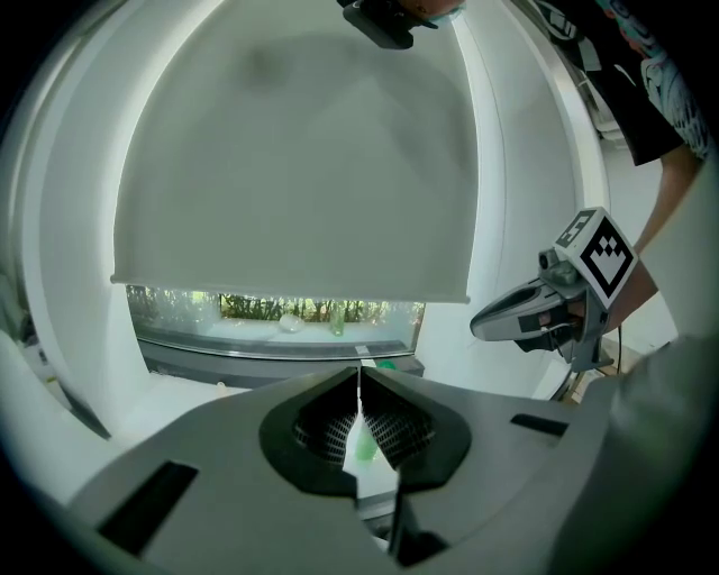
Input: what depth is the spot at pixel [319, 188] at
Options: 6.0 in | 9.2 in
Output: 9.2 in
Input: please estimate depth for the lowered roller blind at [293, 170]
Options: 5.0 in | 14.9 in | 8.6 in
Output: 8.6 in
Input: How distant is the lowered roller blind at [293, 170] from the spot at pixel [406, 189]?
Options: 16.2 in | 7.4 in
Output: 7.4 in
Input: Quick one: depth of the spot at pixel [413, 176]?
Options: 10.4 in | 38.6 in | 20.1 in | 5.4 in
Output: 10.4 in
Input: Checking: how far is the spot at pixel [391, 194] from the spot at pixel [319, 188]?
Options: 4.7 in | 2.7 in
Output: 4.7 in
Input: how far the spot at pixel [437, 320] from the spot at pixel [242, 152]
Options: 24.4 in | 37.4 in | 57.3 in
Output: 24.4 in
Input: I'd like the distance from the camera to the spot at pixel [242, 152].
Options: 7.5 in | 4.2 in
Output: 7.5 in
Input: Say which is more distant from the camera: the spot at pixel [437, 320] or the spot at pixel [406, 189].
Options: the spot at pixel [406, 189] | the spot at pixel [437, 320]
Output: the spot at pixel [437, 320]
